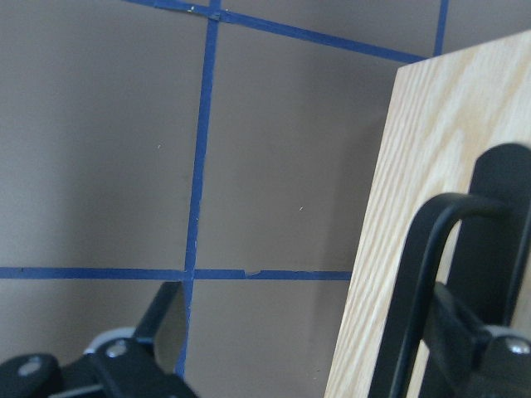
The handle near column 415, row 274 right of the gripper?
yes
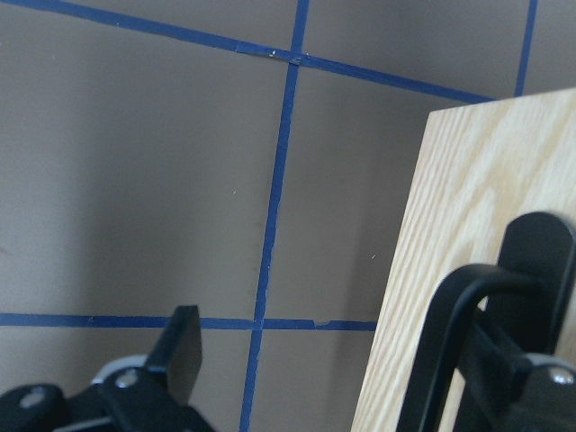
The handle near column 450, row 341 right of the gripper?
yes
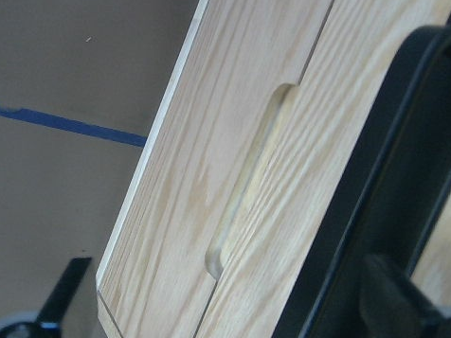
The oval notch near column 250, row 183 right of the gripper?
yes
